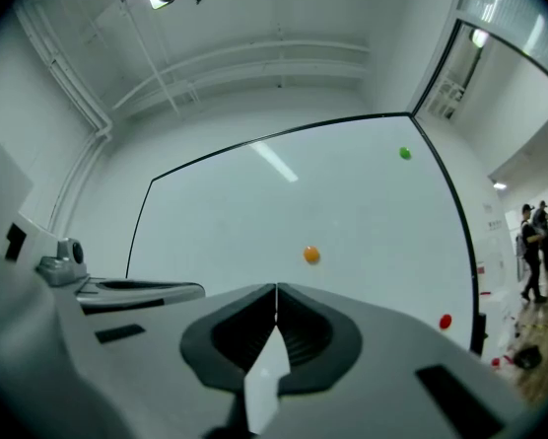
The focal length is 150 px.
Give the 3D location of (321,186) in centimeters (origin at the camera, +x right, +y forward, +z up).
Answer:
(11.2, 33.4, 7.6)

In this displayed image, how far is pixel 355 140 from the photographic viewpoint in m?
0.339

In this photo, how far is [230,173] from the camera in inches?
18.11

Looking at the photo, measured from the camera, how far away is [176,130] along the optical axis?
4.704 ft

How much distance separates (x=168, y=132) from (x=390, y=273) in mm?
2289

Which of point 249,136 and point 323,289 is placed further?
point 249,136

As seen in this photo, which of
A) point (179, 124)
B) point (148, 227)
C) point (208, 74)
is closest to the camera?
point (148, 227)

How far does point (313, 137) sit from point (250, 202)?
26.4 centimetres

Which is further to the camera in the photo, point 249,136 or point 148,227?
point 249,136

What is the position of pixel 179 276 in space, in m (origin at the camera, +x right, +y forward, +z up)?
(-0.282, 0.398, -0.176)

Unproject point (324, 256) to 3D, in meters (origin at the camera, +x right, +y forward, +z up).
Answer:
(0.100, 0.285, -0.076)

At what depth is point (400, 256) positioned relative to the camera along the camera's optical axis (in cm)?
23.0

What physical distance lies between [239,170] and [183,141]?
1417 millimetres

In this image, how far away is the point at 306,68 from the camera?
1234 mm

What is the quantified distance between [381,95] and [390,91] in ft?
0.493

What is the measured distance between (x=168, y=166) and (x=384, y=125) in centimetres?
167.7

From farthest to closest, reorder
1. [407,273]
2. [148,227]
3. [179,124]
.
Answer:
[179,124]
[148,227]
[407,273]

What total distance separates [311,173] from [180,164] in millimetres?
1376

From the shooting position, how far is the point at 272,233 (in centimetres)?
34.1

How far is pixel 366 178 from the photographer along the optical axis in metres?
0.301

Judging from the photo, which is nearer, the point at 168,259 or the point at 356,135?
the point at 356,135

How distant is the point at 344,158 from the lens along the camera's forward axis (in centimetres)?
33.5

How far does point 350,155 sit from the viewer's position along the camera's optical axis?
1.088 feet
